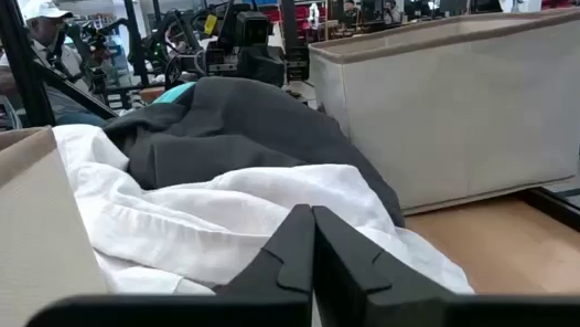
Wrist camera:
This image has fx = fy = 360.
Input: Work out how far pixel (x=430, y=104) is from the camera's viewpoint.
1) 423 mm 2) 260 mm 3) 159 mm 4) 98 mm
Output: 1
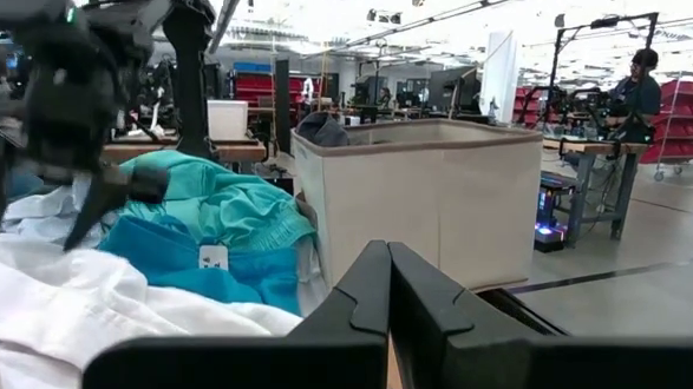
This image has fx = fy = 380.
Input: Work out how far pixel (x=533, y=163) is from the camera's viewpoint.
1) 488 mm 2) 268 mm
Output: 1
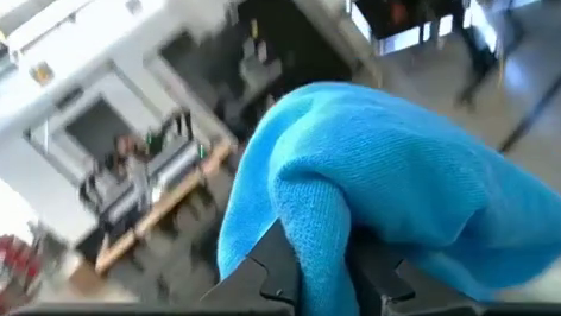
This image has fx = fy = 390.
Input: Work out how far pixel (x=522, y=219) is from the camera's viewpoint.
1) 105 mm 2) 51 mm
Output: 1
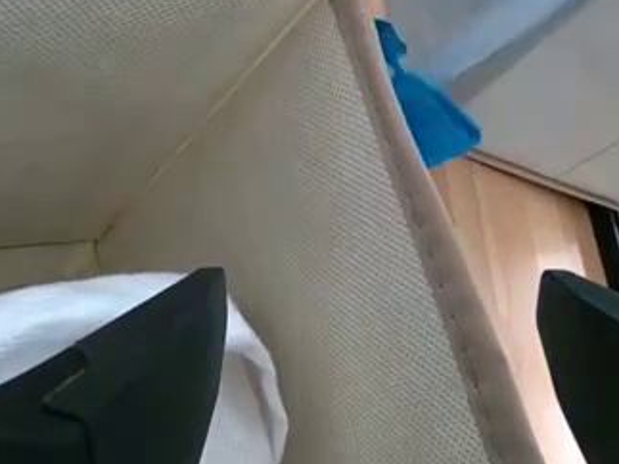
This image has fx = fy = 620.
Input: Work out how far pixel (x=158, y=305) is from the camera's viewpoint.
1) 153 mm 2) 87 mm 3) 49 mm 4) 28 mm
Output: 2
